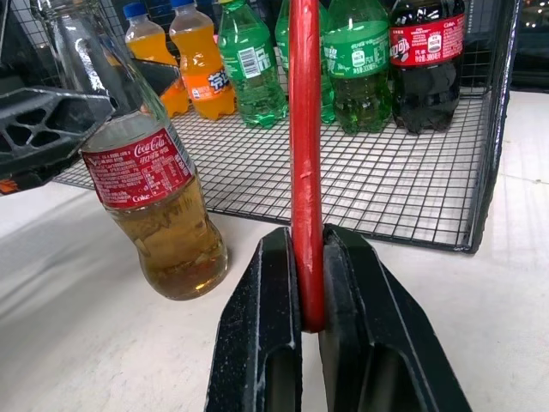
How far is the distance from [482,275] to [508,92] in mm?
97

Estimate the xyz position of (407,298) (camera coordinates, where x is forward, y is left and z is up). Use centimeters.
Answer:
(6.6, -2.7, -1.8)

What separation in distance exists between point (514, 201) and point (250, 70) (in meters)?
0.277

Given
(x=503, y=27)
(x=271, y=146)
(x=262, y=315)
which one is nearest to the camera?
(x=262, y=315)

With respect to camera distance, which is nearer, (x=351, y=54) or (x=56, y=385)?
(x=56, y=385)

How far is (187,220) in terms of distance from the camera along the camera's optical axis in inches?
7.81

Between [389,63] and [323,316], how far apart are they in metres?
0.298

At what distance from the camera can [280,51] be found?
356 mm

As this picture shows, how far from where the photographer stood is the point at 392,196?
256mm

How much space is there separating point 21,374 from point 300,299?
0.215 m

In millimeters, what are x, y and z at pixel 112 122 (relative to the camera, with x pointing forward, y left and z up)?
(160, 74, 40)

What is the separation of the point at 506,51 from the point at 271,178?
0.671 feet

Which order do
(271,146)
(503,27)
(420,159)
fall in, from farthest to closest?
(271,146) → (420,159) → (503,27)

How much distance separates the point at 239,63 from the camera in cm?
36.6

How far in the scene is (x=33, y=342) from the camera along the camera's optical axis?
0.218 metres

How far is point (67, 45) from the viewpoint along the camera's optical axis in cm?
14.9

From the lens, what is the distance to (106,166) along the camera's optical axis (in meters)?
0.168

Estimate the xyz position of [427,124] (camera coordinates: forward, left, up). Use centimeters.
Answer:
(31.5, -14.9, 7.7)

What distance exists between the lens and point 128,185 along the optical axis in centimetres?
17.3

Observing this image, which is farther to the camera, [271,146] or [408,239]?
[271,146]

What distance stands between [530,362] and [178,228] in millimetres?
182

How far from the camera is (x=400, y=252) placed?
209mm

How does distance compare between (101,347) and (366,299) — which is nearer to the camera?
(366,299)
